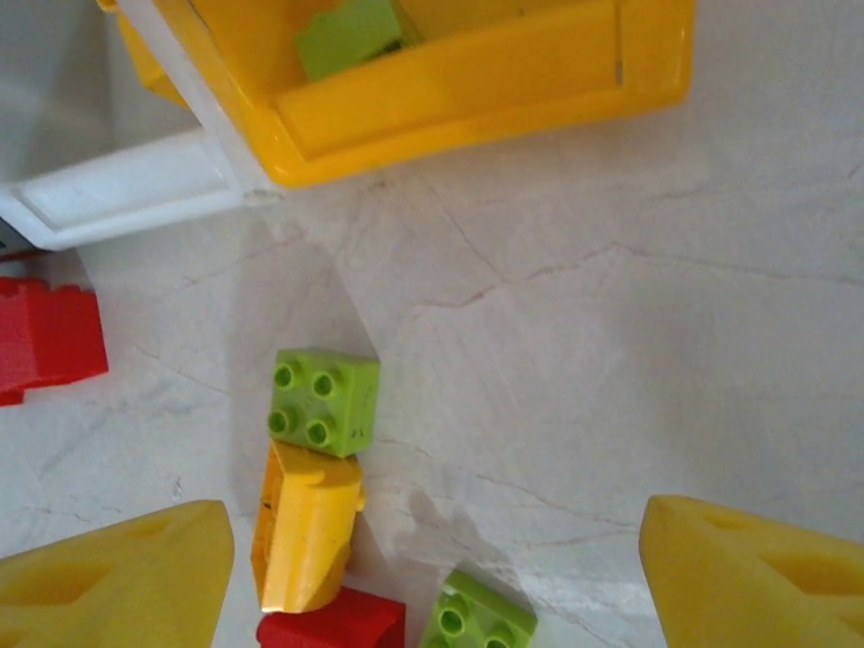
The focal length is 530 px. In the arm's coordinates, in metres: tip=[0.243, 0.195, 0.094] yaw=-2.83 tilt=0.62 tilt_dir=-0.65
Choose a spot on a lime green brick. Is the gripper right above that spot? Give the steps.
Lime green brick: pixel (361, 30)
Spot straight below the gripper: (532, 444)
Error right in the picture ≈ -0.038 m
Error up in the picture ≈ 0.123 m
Picture right, in the arm's axes = (cos(yaw), sin(yaw)) = (cos(-2.83), sin(-2.83)) = (-0.952, -0.307)
Picture up, in the arm's axes = (-sin(yaw), cos(yaw)) = (0.307, -0.952)
Move = error right · picture right + error up · picture up = -0.038 · (-0.952, -0.307) + 0.123 · (0.307, -0.952) = (0.074, -0.105) m
New position = tip + move = (0.243, 0.195) + (0.074, -0.105) = (0.317, 0.090) m
Distance to move = √(0.074² + (-0.105)²) = 0.128 m
Lined up (within 0.02 m)? 0.128 ≥ 0.02, so no
